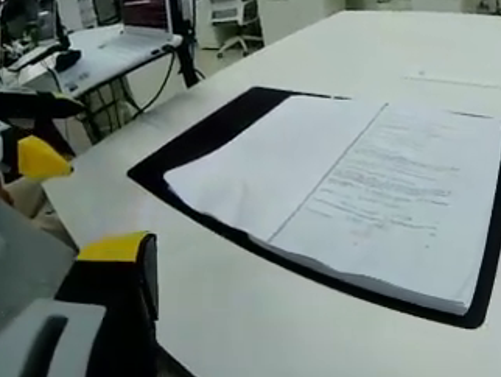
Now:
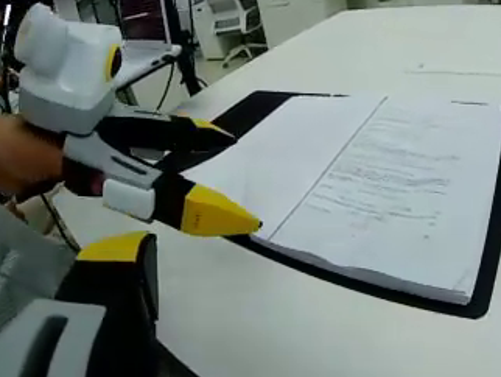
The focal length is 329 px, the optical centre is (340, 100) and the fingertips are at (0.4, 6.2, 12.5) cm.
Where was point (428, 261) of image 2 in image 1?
[428, 271]
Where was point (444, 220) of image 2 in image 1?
[444, 231]
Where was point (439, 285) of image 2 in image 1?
[438, 295]
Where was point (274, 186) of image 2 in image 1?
[274, 186]
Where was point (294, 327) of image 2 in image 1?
[294, 331]
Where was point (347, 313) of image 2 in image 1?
[347, 319]
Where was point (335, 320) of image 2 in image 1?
[334, 325]
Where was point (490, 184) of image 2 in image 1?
[489, 197]
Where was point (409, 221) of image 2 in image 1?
[411, 231]
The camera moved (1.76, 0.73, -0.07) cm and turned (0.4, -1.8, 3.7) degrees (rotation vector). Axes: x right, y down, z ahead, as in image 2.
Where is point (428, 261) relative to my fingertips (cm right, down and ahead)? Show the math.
In image 1: (428, 271)
Lens distortion: too large to triangulate
Depth ≈ 22.9 cm
Right of the camera ≈ 6.9 cm
Down from the camera ≈ 12.5 cm
Offset = (right, down, depth) - fingertips = (6.9, 12.5, 22.9) - (0.4, 6.2, 12.5) = (6.5, 6.3, 10.4) cm
If I closed now, would that point be between the fingertips? no
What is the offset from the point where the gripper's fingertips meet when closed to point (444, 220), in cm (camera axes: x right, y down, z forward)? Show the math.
In image 1: (444, 231)
Lens distortion: too large to triangulate
Depth ≈ 26.5 cm
Right of the camera ≈ 9.1 cm
Down from the camera ≈ 10.5 cm
Offset = (right, down, depth) - fingertips = (9.1, 10.5, 26.5) - (0.4, 6.2, 12.5) = (8.7, 4.3, 14.0) cm
If I closed now, would that point be between the fingertips? no
